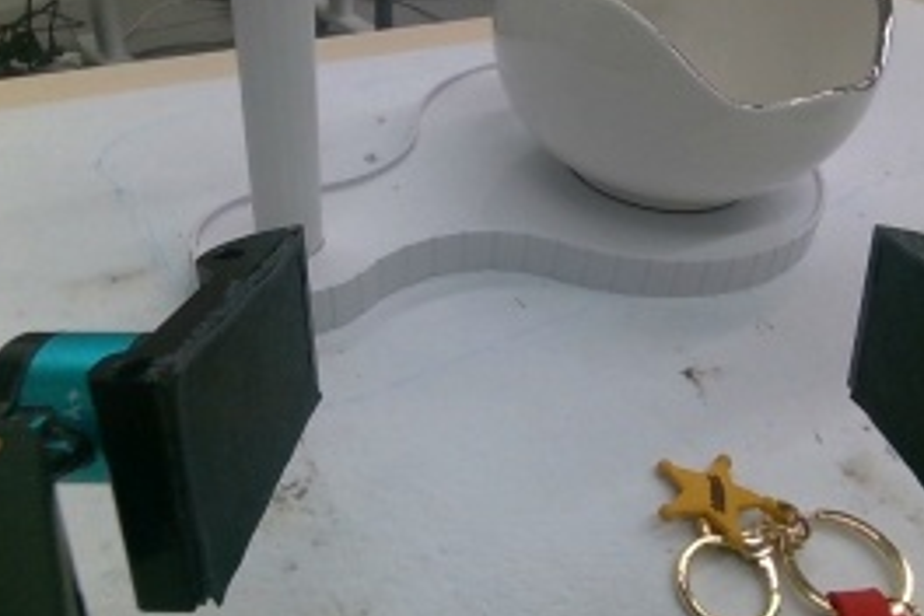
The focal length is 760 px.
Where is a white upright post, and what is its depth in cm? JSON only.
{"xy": [264, 40], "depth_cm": 18.7}
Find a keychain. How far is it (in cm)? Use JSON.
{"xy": [754, 544], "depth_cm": 18.0}
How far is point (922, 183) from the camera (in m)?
0.348
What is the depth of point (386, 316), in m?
0.229
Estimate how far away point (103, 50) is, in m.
1.581
